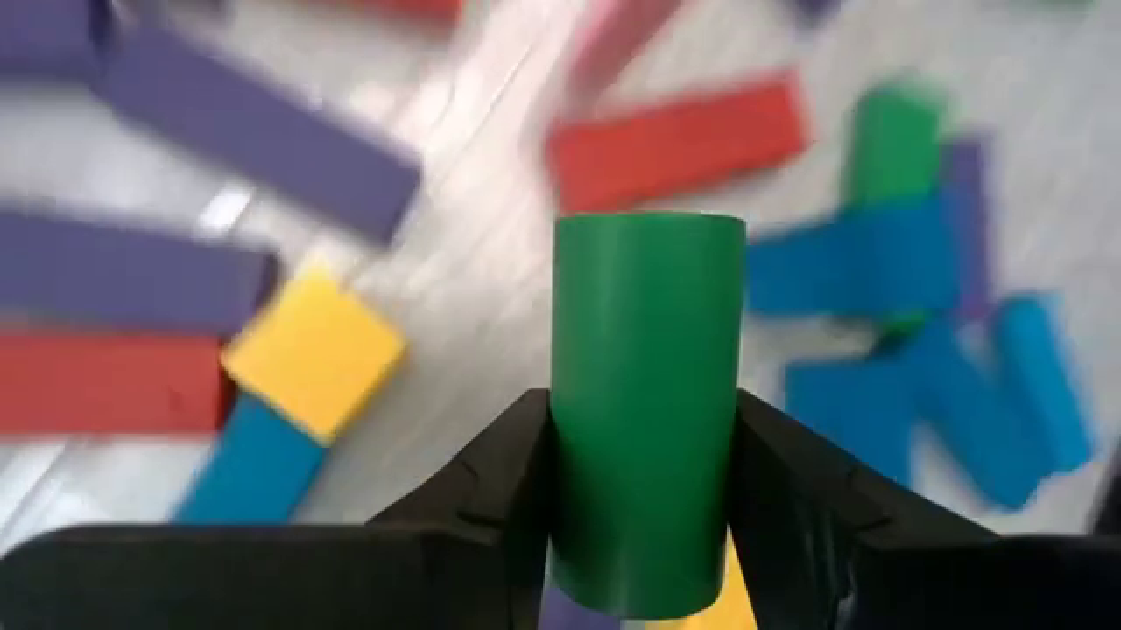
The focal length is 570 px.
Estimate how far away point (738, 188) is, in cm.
20.2
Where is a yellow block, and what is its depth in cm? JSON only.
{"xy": [312, 357], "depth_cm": 12.9}
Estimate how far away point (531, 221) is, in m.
0.178
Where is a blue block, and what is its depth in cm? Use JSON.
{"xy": [258, 473], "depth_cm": 13.9}
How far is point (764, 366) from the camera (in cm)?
20.5
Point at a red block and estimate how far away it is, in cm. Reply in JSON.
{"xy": [655, 151], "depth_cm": 17.4}
